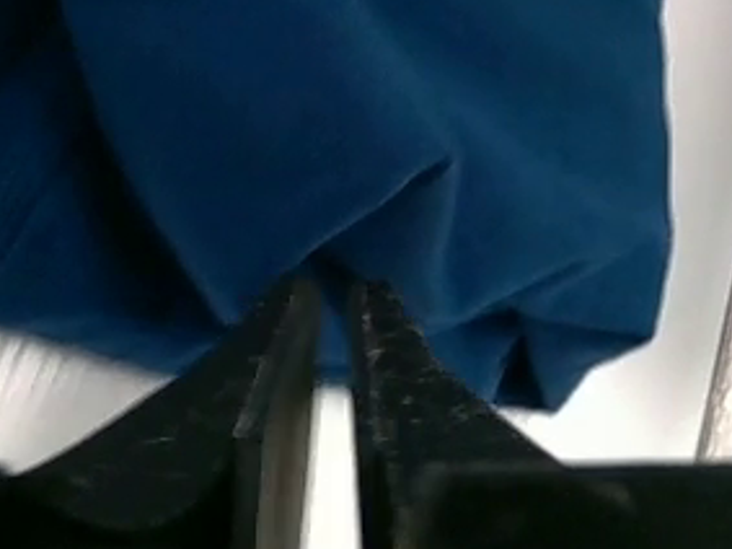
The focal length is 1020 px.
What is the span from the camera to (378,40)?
0.573ft

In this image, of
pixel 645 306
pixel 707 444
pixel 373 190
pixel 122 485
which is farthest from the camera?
pixel 707 444

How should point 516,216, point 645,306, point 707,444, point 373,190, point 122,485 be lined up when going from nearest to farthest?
point 122,485 < point 373,190 < point 516,216 < point 645,306 < point 707,444

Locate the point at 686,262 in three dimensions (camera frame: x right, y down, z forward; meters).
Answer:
(0.118, -0.005, 0.372)

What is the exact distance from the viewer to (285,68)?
0.540 feet

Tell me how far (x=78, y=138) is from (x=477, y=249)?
79mm

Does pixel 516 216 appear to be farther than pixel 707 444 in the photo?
No

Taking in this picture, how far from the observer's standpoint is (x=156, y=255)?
197 millimetres

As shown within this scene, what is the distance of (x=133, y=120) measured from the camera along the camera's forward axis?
16.5cm

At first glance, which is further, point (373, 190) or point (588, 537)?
point (373, 190)

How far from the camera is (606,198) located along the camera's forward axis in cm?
24.1

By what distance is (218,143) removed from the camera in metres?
0.16

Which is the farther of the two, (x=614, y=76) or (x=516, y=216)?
(x=614, y=76)

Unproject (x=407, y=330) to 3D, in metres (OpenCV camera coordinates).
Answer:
(0.005, 0.006, 0.119)

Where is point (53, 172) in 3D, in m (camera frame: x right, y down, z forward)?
(-0.056, -0.019, 0.182)

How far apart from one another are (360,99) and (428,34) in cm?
5.0

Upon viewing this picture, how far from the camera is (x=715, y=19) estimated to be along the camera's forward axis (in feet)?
1.26

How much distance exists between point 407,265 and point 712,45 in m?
0.25

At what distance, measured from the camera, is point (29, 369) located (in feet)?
0.63

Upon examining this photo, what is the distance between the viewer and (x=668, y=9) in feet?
1.18

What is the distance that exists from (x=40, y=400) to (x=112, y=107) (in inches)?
2.45

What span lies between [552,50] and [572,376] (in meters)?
0.09
